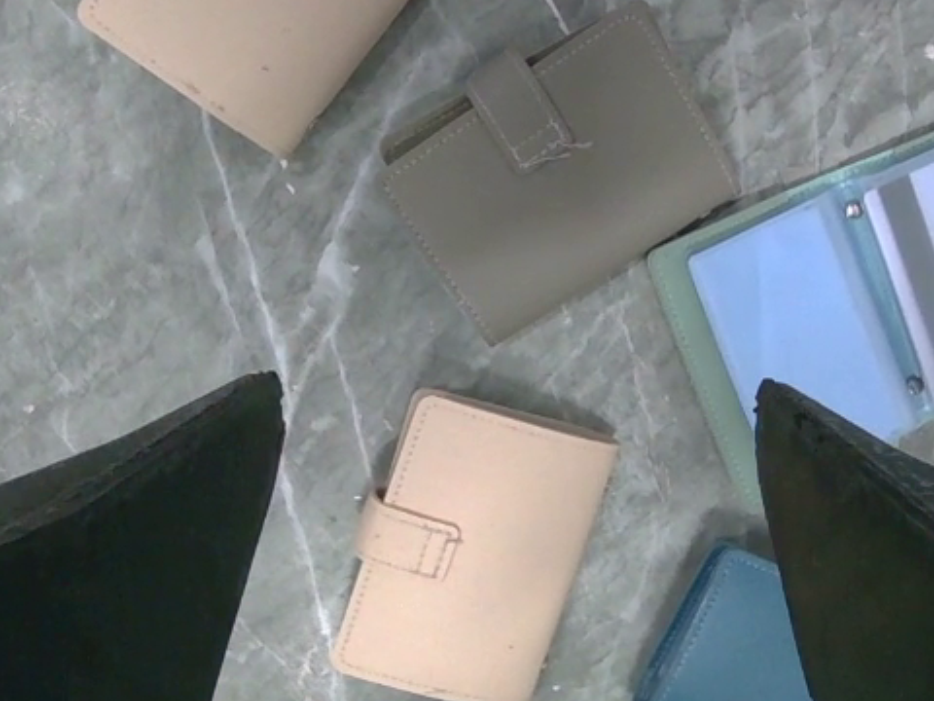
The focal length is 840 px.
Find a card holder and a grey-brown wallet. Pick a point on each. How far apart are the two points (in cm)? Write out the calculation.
Card holder: at (475, 528), depth ≈ 28.8 cm
Grey-brown wallet: at (567, 164), depth ≈ 27.7 cm
Offset in the image plane ≈ 12.7 cm
Depth offset = 28.8 - 27.7 = 1.1 cm
Total distance = √(offset in the image plane² + depth offset²) = √(12.7² + 1.1²) = 12.7 cm
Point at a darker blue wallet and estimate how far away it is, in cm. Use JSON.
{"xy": [720, 688], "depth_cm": 30.8}
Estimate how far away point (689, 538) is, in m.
0.322
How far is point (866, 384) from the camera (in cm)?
30.9
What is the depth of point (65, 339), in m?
0.291
